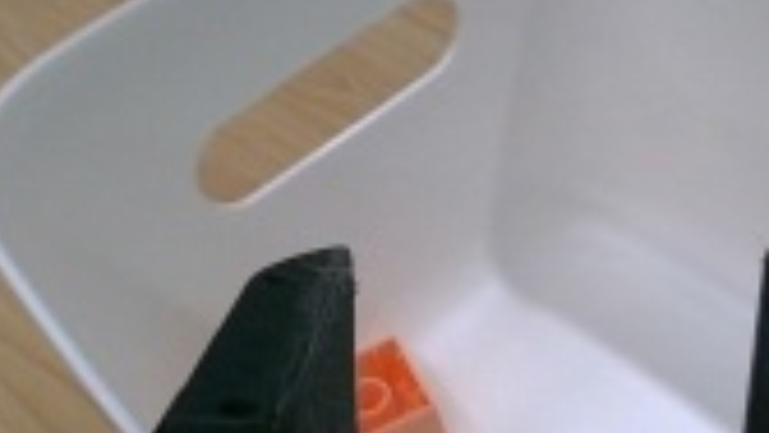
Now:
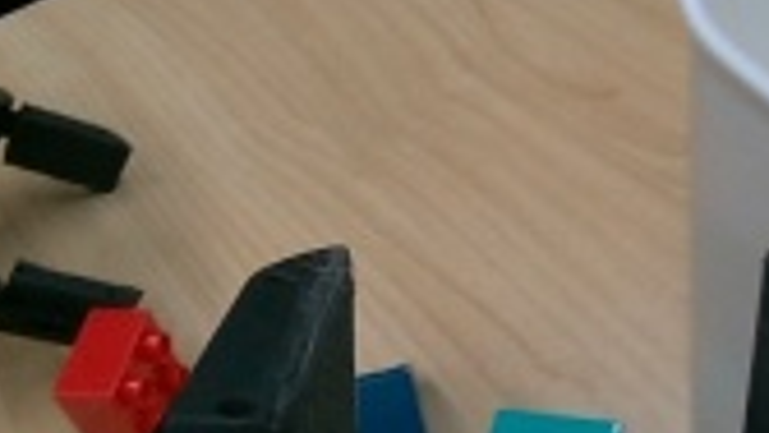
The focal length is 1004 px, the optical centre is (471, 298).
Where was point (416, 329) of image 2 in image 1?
[1, 408]
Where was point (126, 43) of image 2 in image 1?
out of view
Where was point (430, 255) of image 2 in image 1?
[17, 333]
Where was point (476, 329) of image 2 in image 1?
[57, 399]
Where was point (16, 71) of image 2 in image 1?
out of view
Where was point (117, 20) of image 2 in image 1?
out of view
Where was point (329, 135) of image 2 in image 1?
out of view
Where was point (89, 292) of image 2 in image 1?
out of view
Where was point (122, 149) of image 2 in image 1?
out of view
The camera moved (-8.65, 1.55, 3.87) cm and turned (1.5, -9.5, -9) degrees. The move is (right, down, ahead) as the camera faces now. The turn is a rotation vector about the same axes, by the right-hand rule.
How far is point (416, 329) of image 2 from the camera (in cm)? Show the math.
Same point in image 1: (1, 408)
Lens distortion: small
Corrected for the turn = (1, 408) rotated by (-1.5, 9.5, 9) degrees = (177, 369)
Parallax in x = 177 − 416 = -239 px
Pixels from centre = 177 − 471 = -294 px
Depth = (focal length × move right − pixels from centre × move ahead) ÷ parallax = (1004 × (-8.65) − (-294) × 3.87) ÷ (-239) = (-8684.6 − (-1137.78)) ÷ (-239) = -7546.82 ÷ (-239) = 31.6 cm
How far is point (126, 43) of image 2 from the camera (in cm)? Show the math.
Same point in image 1: out of view, so can't triangulate
Depth ≈ 44.7 cm
